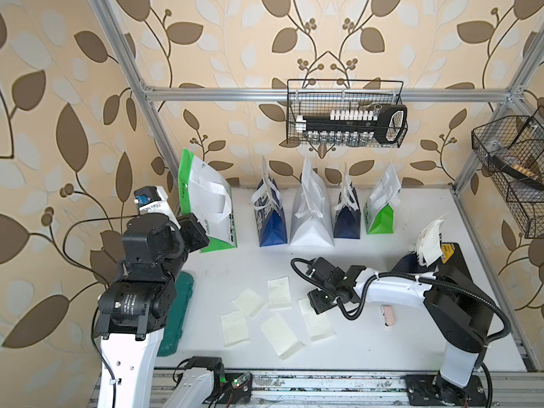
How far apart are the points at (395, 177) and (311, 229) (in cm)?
33.7
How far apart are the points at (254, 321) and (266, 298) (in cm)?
7.8
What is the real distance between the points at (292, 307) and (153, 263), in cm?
56.1
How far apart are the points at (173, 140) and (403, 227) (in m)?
0.943
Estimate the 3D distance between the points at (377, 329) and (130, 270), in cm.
69.1
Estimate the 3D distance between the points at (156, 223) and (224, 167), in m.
0.817
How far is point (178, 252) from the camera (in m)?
0.467
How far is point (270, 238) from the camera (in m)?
1.034
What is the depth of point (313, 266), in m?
0.714
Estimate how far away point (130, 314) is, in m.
0.384
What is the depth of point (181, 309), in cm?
86.4
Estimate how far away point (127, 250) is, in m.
0.406
